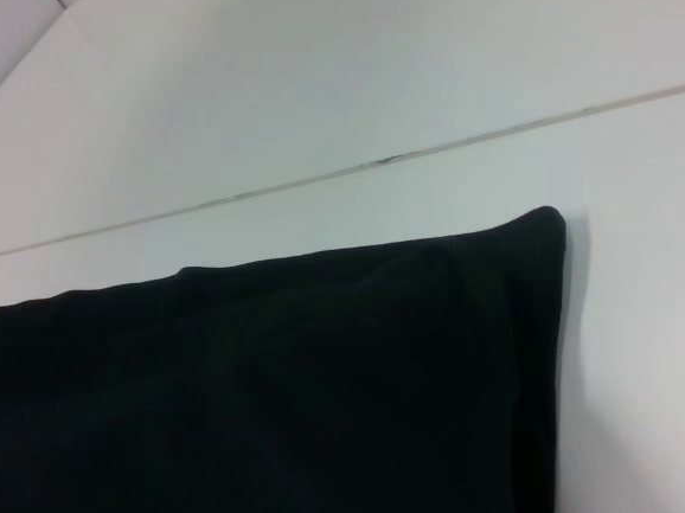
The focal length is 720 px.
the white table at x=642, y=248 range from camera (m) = 0.30
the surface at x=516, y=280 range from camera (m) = 0.31
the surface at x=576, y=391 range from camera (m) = 0.27
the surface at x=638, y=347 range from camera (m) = 0.27
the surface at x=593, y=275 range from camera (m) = 0.30
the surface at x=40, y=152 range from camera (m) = 0.74
